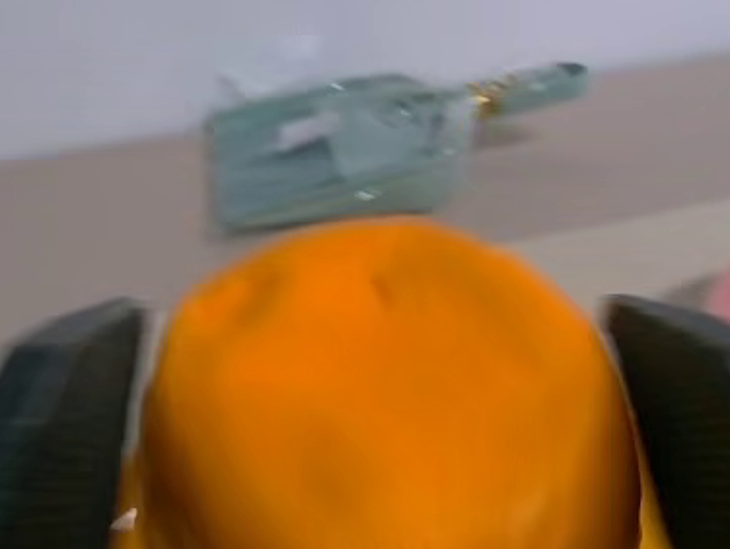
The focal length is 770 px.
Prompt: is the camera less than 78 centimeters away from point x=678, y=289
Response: yes

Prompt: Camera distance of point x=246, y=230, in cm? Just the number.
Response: 37.6

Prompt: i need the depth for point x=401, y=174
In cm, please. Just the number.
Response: 39.4

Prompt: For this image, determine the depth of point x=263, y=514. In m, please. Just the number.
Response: 0.070

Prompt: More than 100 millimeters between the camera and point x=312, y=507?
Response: no

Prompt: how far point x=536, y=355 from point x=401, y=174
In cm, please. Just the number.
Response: 31.6

